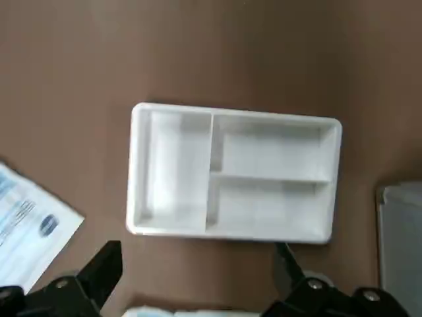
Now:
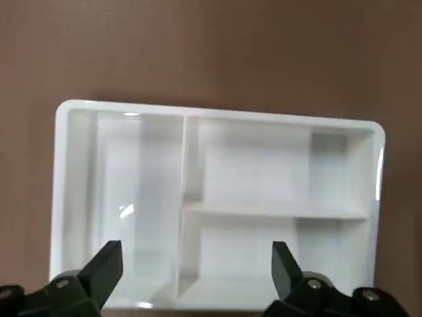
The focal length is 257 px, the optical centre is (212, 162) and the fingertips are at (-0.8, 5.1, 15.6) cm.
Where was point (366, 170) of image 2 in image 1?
[331, 150]
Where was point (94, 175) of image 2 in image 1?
[149, 152]
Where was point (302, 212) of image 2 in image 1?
[288, 177]
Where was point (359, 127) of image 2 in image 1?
[325, 122]
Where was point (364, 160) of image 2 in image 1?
[329, 143]
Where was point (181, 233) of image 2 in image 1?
[207, 191]
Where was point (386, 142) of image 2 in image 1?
[342, 132]
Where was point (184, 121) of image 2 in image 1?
[212, 117]
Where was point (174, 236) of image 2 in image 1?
[203, 193]
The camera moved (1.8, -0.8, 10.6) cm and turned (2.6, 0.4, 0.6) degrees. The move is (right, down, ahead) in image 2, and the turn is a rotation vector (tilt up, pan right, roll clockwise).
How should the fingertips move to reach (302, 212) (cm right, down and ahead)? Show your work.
Match in image 1: (288, 177)
Lens distortion: small
With the camera's turn undone = (288, 177) rotated by (-2.6, -0.4, -0.6) degrees = (287, 188)
Parallax in y = 188 − 212 = -24 px
Pixels from centre = 188 − 162 = 26 px
Depth = (focal length × move down − pixels from centre × move ahead) ÷ parallax = (257 × (-0.8) − 26 × 10.6) ÷ (-24) = (-205.6 − 275.6) ÷ (-24) = -481.2 ÷ (-24) = 20.1 cm
Right of the camera ≈ 7.2 cm
Down from the camera ≈ 4.0 cm
From the fingertips = (right, down, depth) − fingertips = (7.2, 4.0, 20.1) − (-0.8, 5.1, 15.6) = (8.0, -1.1, 4.5) cm
If I closed now, would that point be between the fingertips? no
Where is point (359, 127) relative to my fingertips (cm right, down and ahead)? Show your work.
Match in image 1: (325, 122)
Lens distortion: small
With the camera's turn undone = (325, 122) rotated by (-2.6, -0.4, -0.6) degrees = (322, 133)
Parallax in x = 322 − 359 = -37 px
Pixels from centre = 322 − 212 = 110 px
Depth = (focal length × move right − pixels from centre × move ahead) ÷ parallax = (257 × 1.8 − 110 × 10.6) ÷ (-37) = (462.6 − 1166) ÷ (-37) = -703.4 ÷ (-37) = 19.0 cm
Right of the camera ≈ 11.0 cm
Down from the camera ≈ -2.6 cm
From the fingertips = (right, down, depth) − fingertips = (11.0, -2.6, 19.0) − (-0.8, 5.1, 15.6) = (11.8, -7.7, 3.4) cm
If I closed now, would that point be between the fingertips? no
